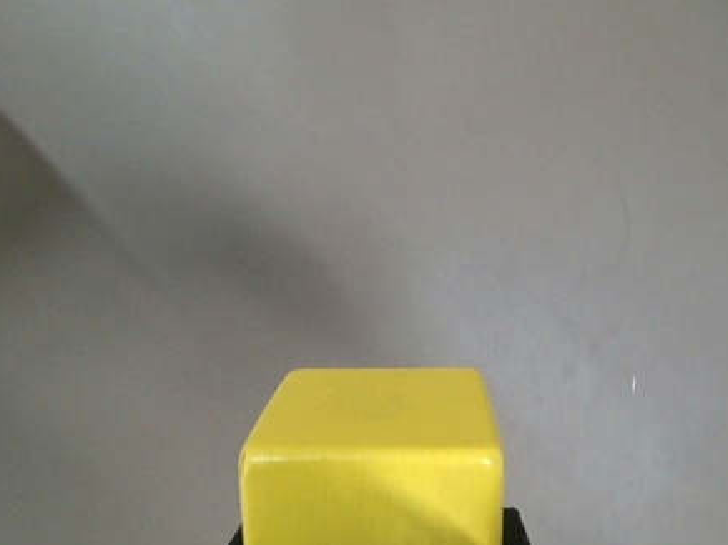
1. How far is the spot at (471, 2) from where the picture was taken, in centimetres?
About 37.7cm.
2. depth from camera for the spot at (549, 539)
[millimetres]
371mm or so.
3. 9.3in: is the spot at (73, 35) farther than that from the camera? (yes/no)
yes
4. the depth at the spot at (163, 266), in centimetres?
38.4cm or so.
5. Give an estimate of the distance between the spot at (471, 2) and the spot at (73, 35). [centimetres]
Estimated: 22.8cm.
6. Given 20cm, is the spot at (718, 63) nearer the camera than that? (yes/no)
no
